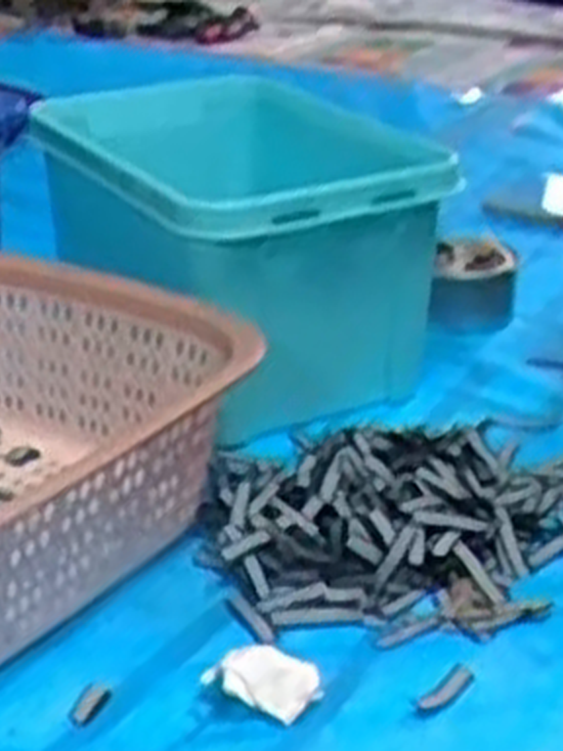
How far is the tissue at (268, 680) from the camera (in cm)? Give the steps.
Opposite edges: (225, 653), (318, 700)
Actual span ≈ 4.4 cm
Span in the image = √((318 − 225)² + (700 − 653)²) = 104 px
Focal length ≈ 1420 px
Depth = focal length × actual span / span in the image = 1420 × 4.4 / 104 = 60.1 cm
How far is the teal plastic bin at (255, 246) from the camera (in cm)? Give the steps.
Opposite edges: (48, 183), (462, 183)
Actual span ≈ 25.2 cm
Span in the image = 462 − 48 = 414 px
Depth = focal length × actual span / span in the image = 1420 × 25.2 / 414 = 86.4 cm
